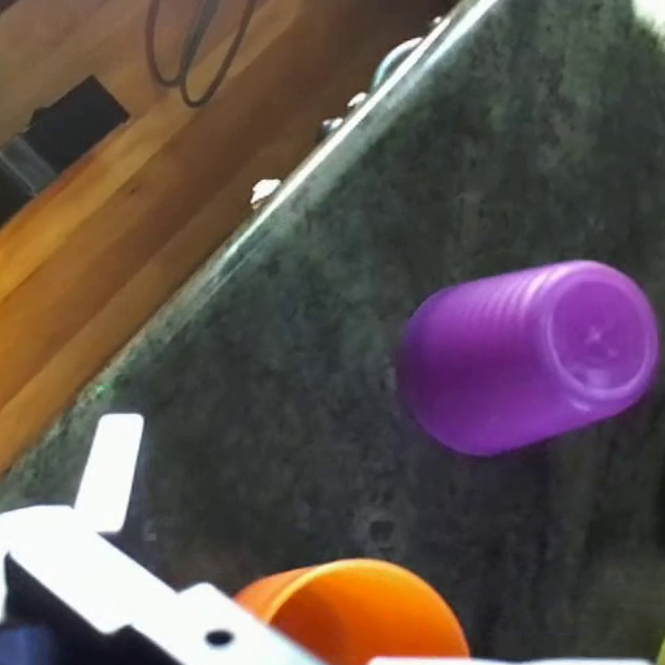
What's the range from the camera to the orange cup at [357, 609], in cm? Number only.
32.6

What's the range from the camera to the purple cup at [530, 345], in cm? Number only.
33.7

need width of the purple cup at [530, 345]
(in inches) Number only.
2.5

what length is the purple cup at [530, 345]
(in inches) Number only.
4.1

